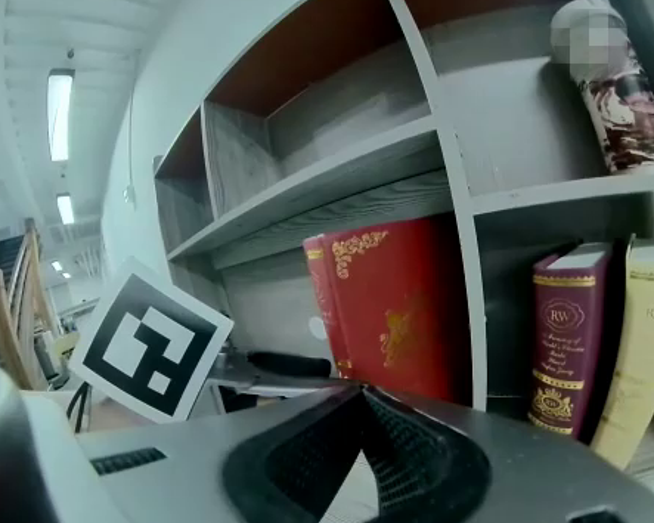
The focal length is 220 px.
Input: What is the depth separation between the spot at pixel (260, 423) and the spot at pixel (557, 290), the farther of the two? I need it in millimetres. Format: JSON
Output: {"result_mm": 28}
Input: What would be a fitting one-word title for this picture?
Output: Bookshelf
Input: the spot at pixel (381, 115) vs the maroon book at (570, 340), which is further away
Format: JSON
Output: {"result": "spot at pixel (381, 115)"}
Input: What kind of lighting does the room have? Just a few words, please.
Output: Bright overhead ceiling lights
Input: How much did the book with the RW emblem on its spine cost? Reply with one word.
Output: Unknown
